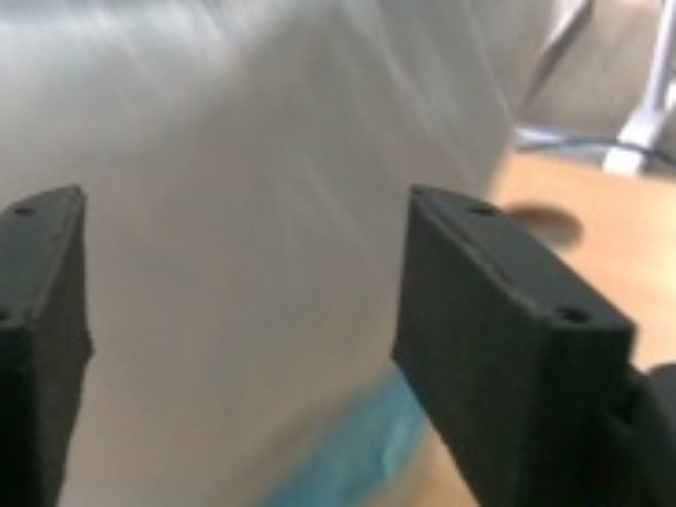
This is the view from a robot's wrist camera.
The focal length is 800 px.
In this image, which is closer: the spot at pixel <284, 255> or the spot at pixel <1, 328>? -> the spot at pixel <1, 328>
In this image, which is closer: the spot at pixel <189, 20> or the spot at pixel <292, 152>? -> the spot at pixel <189, 20>
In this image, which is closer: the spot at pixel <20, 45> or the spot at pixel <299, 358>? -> the spot at pixel <20, 45>
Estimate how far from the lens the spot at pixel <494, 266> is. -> 0.086 m
